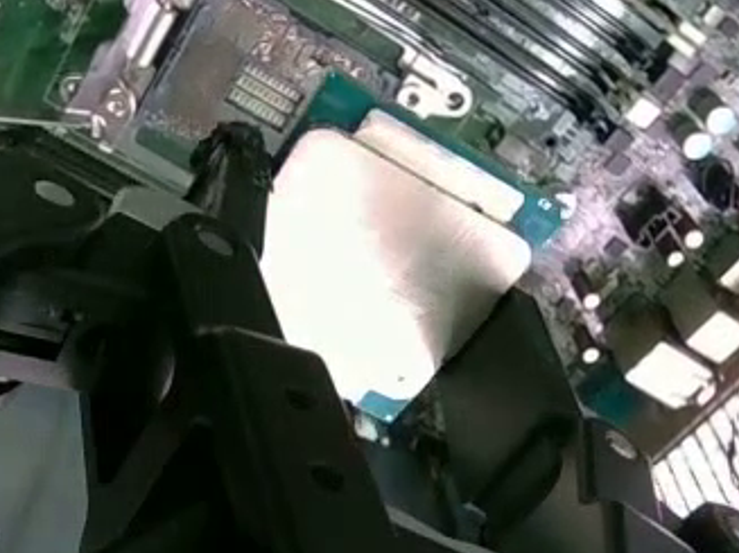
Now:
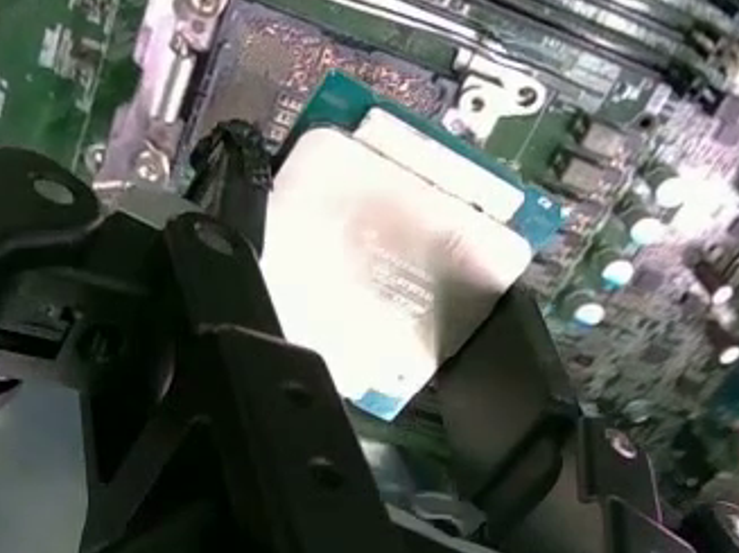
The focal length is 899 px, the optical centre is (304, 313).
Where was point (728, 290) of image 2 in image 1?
[596, 298]
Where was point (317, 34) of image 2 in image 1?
[286, 13]
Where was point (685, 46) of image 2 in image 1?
[592, 81]
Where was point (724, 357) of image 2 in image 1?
[585, 358]
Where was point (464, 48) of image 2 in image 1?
[410, 48]
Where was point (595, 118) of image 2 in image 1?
[509, 130]
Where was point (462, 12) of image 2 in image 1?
[412, 18]
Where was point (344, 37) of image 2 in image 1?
[308, 20]
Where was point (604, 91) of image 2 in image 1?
[520, 108]
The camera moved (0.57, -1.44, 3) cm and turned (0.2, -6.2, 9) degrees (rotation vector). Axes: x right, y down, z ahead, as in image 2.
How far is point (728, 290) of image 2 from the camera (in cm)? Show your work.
Match in image 1: (596, 298)
Lens distortion: small
Without the rotation = (596, 298) rotated by (-0.2, 6.2, -9) degrees = (701, 245)
Parallax in y = 245 - 290 = -45 px
Pixels from centre = 245 - 313 = -68 px
Depth = (focal length * move down - pixels from centre * move ahead) / parallax = (899 * (-1.44) - (-68) * 3) / (-45) = (-1294.56 - (-204)) / (-45) = -1090.56 / (-45) = 24.2 cm
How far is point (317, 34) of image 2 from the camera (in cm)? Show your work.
Match in image 1: (286, 13)
Lens distortion: small
Without the rotation = (286, 13) rotated by (-0.2, 6.2, -9) degrees = (336, 15)
Parallax in x = 336 - 317 = 19 px
Pixels from centre = 336 - 304 = 32 px
Depth = (focal length * move right - pixels from centre * move ahead) / parallax = (899 * 0.57 - 32 * 3) / 19 = (512.43 - 96) / 19 = 416.43 / 19 = 21.9 cm
